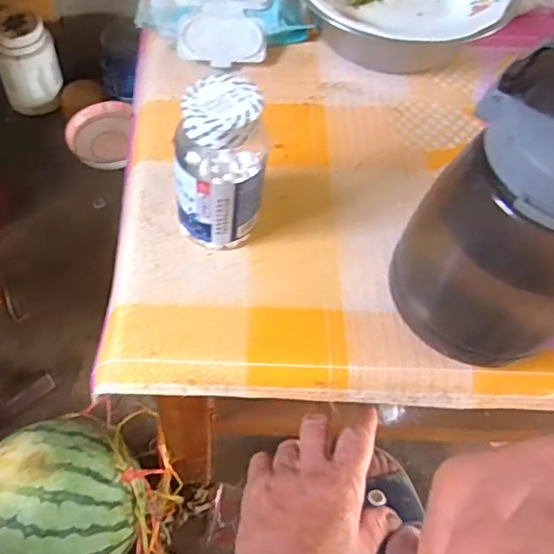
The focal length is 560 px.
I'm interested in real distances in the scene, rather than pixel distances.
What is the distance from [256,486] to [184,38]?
40.9 cm

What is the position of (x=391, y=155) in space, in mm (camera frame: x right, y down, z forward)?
(96, -109, 499)

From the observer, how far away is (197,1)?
530 mm

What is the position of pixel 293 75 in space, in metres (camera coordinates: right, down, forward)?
(0.013, -0.200, 0.543)

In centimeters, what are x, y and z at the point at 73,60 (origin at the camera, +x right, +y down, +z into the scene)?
(-46.9, -49.9, 119.9)

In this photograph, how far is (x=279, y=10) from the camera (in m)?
0.543

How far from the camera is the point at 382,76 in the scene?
0.554 metres

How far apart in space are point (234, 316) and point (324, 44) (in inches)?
12.69

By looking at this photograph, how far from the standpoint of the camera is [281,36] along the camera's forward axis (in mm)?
553

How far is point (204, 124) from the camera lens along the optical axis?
12.94 inches

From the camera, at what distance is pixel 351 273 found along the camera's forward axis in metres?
0.430

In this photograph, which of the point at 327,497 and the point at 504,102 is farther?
the point at 327,497

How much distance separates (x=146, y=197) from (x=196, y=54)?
0.173 m

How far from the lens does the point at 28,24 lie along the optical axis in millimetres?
1048

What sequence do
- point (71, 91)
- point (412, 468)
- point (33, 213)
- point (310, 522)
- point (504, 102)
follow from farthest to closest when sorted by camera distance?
point (71, 91)
point (33, 213)
point (412, 468)
point (310, 522)
point (504, 102)

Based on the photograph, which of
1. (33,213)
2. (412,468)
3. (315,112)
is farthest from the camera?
(33,213)

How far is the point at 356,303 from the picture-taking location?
1.372 ft

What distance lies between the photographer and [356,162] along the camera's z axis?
1.619ft

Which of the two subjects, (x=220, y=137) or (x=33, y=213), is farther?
(x=33, y=213)

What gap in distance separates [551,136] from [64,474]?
2.056 feet

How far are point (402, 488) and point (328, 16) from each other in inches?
25.02

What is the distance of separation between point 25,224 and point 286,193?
2.552 ft

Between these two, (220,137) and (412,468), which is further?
(412,468)
